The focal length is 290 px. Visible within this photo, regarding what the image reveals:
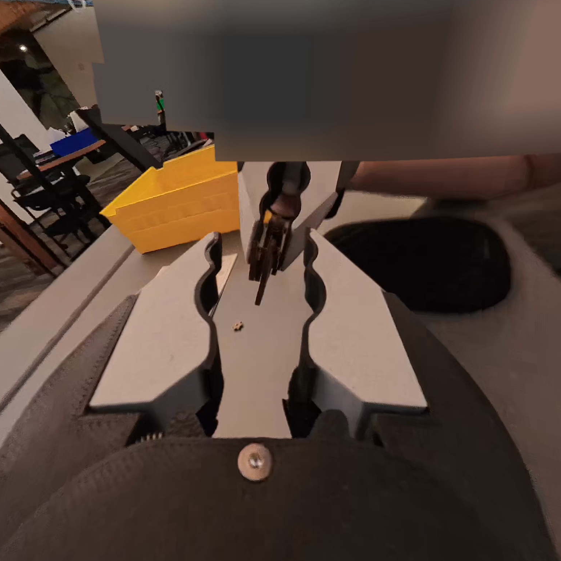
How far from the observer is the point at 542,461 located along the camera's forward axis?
0.177 metres

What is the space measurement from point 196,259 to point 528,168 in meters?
0.393

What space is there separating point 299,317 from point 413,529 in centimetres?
25.8

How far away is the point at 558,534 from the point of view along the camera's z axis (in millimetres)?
158

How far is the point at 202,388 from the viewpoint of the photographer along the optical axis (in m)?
0.073

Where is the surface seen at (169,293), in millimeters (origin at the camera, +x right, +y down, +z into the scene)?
(-36, 3, 92)

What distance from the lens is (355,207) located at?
429 mm

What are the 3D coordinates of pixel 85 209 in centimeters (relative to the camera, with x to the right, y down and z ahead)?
(-155.4, -57.9, 218.1)

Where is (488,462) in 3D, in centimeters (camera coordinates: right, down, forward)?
(3.8, 3.3, 5.9)

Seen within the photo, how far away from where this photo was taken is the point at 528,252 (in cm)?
27.9

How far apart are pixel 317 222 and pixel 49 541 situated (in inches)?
6.82

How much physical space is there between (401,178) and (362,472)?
352mm

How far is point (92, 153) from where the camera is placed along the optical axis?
2.054 m

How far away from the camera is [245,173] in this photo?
19.2 cm

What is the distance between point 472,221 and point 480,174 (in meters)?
0.071

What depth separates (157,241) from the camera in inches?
20.19

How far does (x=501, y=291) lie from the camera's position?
24.7cm

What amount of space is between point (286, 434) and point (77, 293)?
18.69 inches
